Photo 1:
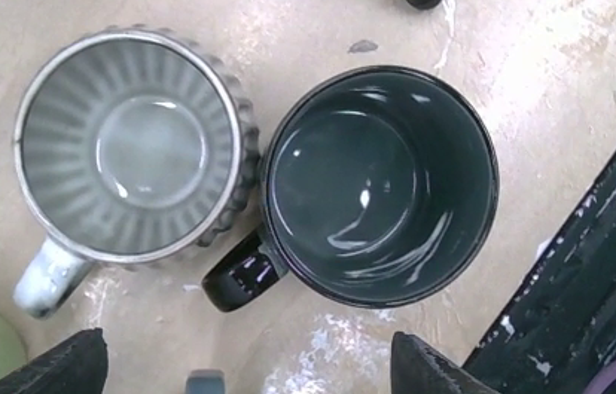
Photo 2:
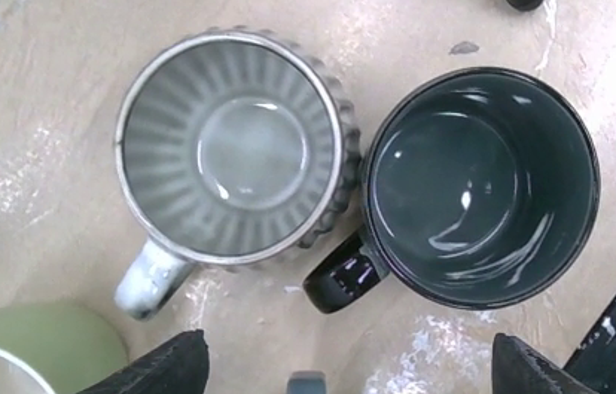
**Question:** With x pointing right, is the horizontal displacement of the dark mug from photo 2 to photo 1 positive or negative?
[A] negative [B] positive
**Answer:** A

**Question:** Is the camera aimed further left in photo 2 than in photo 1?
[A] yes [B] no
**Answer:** A

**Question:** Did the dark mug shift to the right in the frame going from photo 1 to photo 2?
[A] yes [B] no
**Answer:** A

